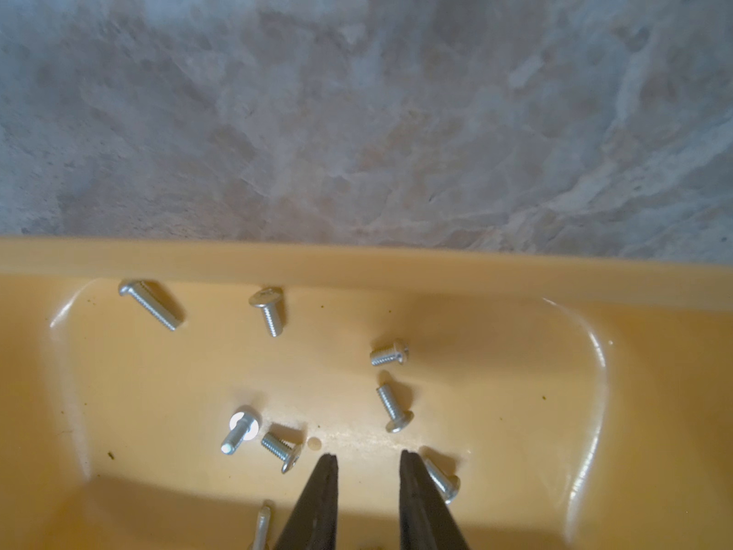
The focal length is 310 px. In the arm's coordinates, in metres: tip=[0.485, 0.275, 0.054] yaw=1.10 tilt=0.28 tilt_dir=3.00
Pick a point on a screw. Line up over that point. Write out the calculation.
Screw: at (401, 419)
Going straight down, the gripper lands at: (377, 410)
Error right in the picture ≈ 0.009 m
Error up in the picture ≈ -0.002 m
Picture right, in the arm's axes = (cos(yaw), sin(yaw)) = (cos(1.10), sin(1.10)) = (0.454, 0.891)
Picture up, in the arm's axes = (-sin(yaw), cos(yaw)) = (-0.891, 0.454)
Move = error right × picture right + error up × picture up = 0.009 × (0.454, 0.891) + (-0.002) × (-0.891, 0.454) = (0.006, 0.007) m
Goal = tip + move = (0.485, 0.275) + (0.006, 0.007) = (0.491, 0.282) m
Distance to move = √(0.006² + 0.007²) = 0.009 m
Lined up before the move (within 0.02 m)? 0.009 < 0.02, so yes
